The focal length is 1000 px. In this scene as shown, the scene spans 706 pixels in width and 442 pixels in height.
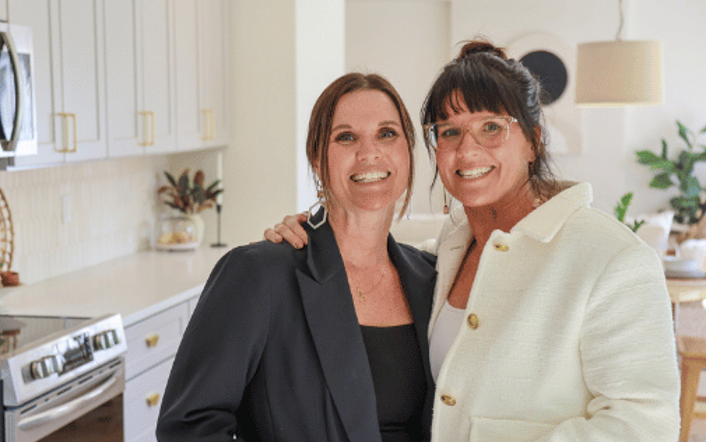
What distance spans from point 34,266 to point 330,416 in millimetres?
2700

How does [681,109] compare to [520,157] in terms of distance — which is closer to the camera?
[520,157]

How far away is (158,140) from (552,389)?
3118 millimetres

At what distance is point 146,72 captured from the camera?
413cm

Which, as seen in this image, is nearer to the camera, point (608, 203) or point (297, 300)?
point (297, 300)

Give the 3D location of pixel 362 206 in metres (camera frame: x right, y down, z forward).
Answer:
(0.02, -0.02, 1.58)

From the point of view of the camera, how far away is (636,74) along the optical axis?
5.19m

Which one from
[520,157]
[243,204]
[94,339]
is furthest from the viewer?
[243,204]

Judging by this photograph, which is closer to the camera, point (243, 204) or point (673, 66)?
point (243, 204)

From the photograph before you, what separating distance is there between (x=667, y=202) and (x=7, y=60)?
7192 millimetres

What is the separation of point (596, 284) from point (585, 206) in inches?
6.7

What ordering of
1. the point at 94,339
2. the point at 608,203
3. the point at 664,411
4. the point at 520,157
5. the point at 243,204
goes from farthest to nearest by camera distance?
the point at 608,203
the point at 243,204
the point at 94,339
the point at 520,157
the point at 664,411

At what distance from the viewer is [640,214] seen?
29.3ft

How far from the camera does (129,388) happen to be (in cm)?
328

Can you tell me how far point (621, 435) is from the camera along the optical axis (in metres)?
1.28

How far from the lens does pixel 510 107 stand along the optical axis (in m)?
1.51

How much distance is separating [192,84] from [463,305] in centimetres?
324

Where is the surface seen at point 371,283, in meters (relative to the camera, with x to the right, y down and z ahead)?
(0.03, 0.10, 1.62)

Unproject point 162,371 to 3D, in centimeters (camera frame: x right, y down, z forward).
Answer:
(-67, 53, 356)

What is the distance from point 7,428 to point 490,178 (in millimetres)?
1612

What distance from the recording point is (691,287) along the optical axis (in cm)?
495

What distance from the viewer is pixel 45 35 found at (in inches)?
133

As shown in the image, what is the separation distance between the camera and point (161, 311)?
11.5 feet
